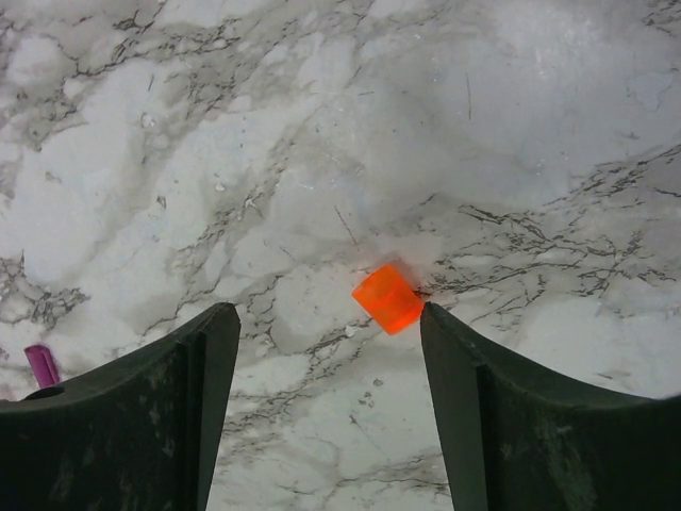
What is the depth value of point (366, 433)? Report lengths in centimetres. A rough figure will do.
27

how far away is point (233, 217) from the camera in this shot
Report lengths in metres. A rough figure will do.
0.23

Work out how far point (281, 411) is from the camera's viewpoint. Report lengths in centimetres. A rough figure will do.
28

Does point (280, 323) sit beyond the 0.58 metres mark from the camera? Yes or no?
no

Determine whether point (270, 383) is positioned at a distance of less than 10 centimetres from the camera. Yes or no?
no

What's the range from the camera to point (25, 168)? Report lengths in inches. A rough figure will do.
10

